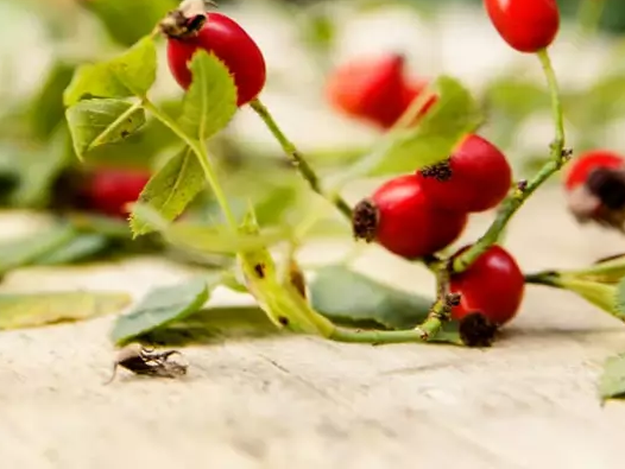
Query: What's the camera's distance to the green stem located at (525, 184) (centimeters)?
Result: 33
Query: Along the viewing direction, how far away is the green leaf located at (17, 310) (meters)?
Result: 0.36
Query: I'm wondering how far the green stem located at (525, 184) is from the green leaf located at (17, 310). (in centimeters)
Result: 8
